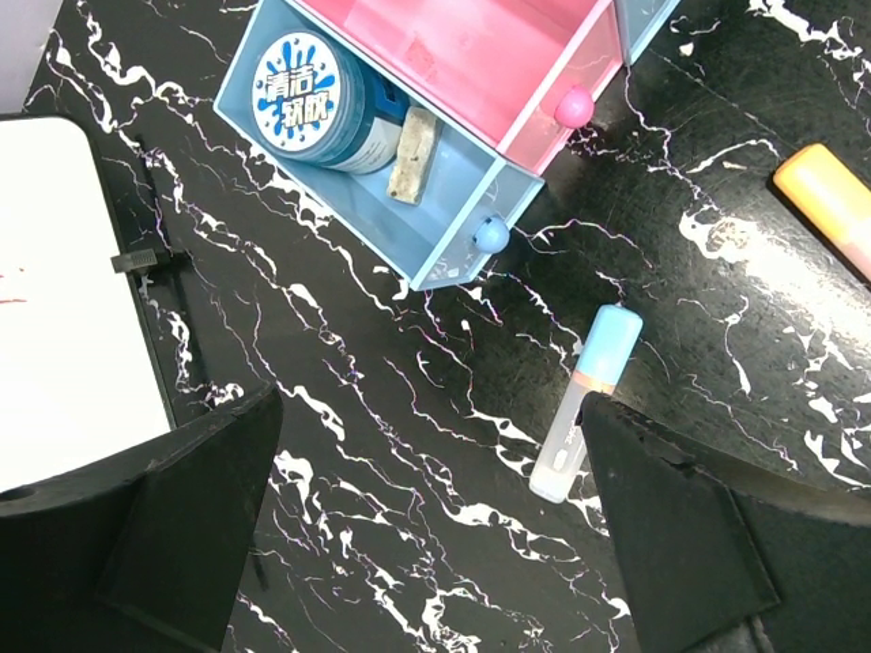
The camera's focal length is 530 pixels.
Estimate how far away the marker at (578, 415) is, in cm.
30.2
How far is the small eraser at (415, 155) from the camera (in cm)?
33.3
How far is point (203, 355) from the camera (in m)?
0.418
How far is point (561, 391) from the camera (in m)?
0.312
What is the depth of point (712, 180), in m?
0.271
